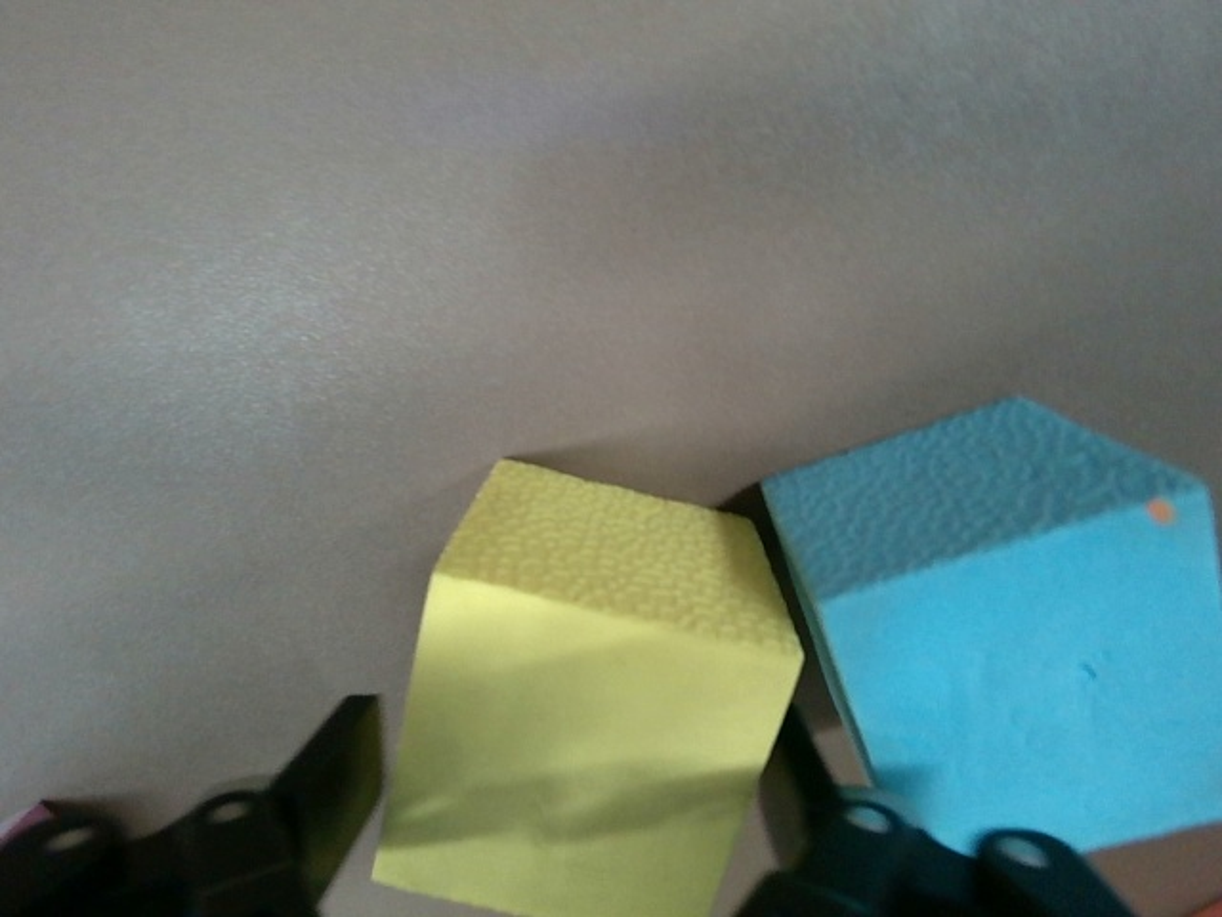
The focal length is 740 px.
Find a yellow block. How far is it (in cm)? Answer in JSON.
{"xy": [583, 726], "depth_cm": 11.8}
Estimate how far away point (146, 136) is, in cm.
14.8
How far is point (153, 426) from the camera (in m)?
0.167
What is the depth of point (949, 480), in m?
0.135
